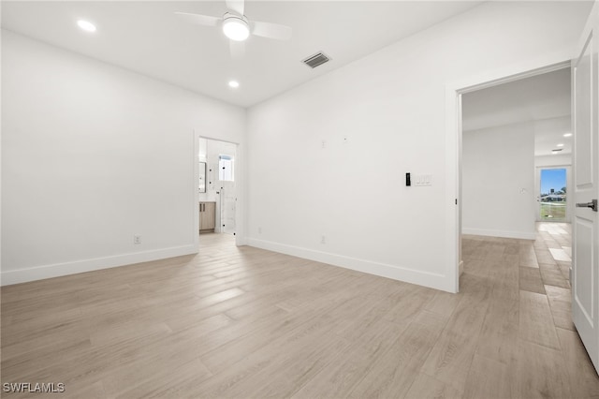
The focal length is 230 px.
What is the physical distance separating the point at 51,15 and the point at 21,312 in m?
3.01

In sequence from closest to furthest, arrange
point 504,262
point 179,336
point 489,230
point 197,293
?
point 179,336 < point 197,293 < point 504,262 < point 489,230

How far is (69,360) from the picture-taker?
1421 millimetres

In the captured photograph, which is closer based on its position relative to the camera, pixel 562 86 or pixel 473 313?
pixel 473 313

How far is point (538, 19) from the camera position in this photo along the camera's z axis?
80.4 inches

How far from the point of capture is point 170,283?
8.96 feet

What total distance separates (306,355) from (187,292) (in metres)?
1.57

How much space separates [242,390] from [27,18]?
4.22 metres

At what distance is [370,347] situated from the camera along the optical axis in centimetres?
154

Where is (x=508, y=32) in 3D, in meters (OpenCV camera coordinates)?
(1.96, -1.57, 2.18)

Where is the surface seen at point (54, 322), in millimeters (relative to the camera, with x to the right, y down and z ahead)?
(-1963, 987, 1866)

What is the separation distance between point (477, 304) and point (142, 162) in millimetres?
4718

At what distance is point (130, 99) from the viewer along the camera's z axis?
3.62 meters

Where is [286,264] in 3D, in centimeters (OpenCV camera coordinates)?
(-19, 99, 354)

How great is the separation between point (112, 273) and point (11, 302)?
0.94m

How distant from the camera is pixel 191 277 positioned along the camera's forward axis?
9.60 ft

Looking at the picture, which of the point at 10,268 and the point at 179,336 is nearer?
the point at 179,336

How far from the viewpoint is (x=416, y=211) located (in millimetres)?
2732

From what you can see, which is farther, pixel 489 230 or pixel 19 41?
pixel 489 230

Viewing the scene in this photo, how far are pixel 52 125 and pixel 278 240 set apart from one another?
3564 mm

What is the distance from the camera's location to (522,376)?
4.25 ft

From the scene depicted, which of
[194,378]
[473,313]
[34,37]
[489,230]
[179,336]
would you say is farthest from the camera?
[489,230]

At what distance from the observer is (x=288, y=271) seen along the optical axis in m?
3.21
